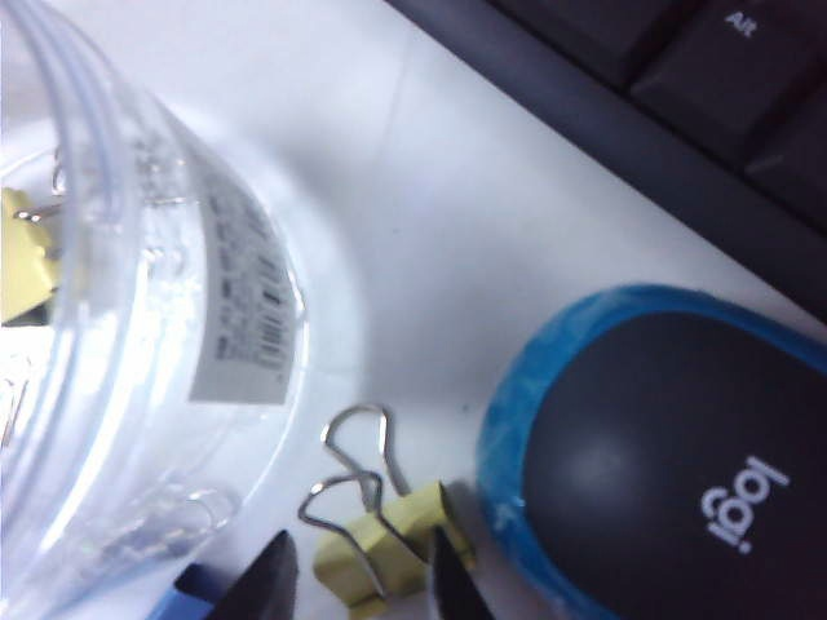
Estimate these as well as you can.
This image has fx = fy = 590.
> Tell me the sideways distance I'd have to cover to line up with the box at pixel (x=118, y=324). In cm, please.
2.5 cm to the left
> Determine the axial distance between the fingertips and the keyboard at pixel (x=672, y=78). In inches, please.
About 1.8 in
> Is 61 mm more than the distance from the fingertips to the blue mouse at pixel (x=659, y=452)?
Yes
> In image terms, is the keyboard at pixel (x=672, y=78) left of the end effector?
No
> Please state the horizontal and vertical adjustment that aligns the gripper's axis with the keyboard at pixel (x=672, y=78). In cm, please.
5.1 cm to the right and 6.2 cm up
